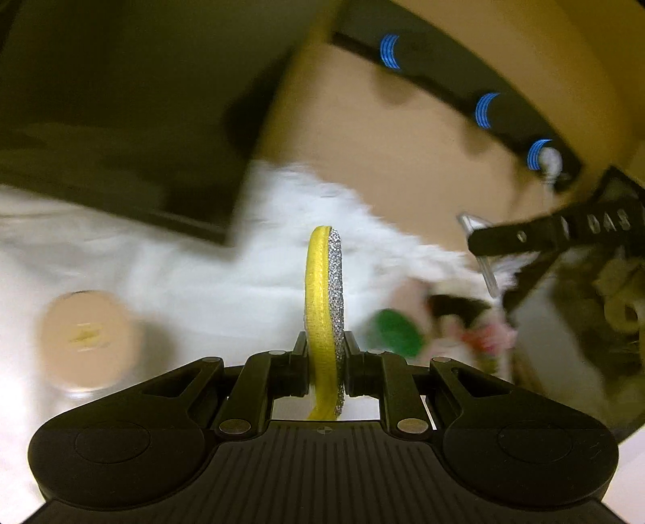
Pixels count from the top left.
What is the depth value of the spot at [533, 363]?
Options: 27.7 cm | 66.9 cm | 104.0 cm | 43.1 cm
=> 43.1 cm
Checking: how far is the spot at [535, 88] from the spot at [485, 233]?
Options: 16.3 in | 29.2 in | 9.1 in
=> 16.3 in
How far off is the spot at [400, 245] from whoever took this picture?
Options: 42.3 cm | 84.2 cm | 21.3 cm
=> 42.3 cm
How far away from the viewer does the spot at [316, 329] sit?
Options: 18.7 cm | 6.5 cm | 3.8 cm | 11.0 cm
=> 11.0 cm
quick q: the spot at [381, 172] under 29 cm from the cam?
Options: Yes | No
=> No
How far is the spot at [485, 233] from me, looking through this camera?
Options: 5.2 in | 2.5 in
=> 5.2 in
